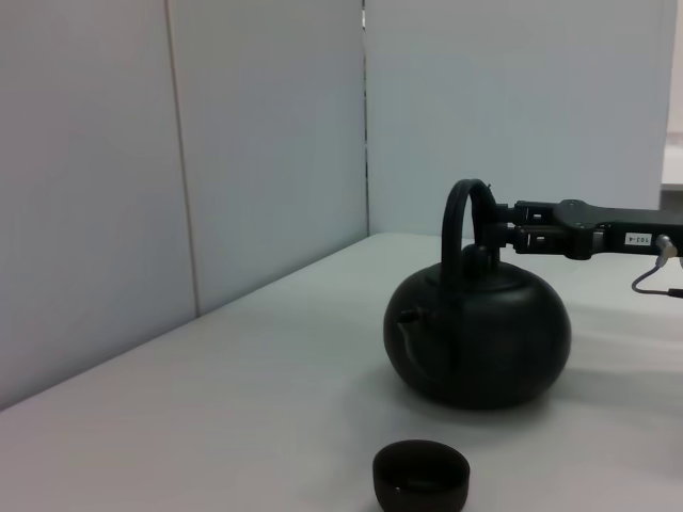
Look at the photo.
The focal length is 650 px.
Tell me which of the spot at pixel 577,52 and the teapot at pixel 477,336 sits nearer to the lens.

teapot at pixel 477,336

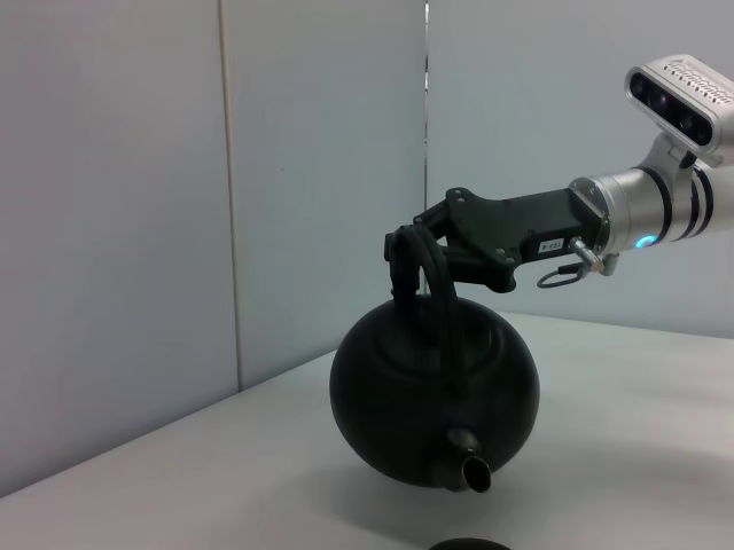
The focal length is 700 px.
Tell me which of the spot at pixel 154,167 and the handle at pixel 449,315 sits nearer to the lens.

handle at pixel 449,315

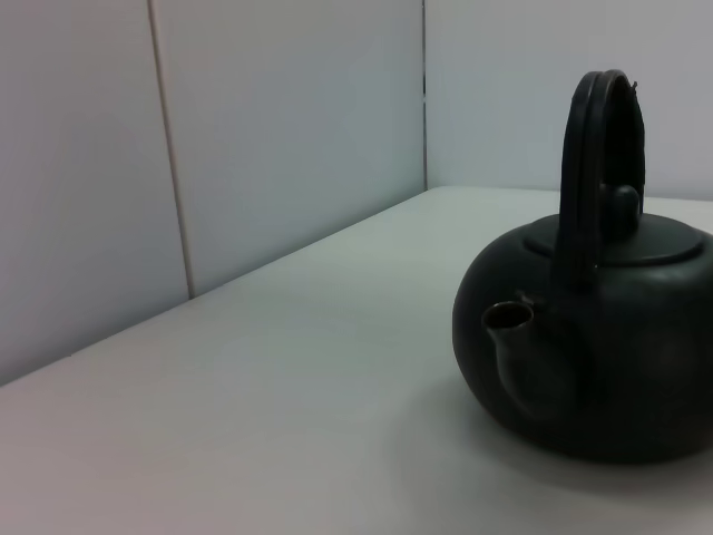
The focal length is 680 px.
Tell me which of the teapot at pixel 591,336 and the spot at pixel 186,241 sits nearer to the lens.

teapot at pixel 591,336

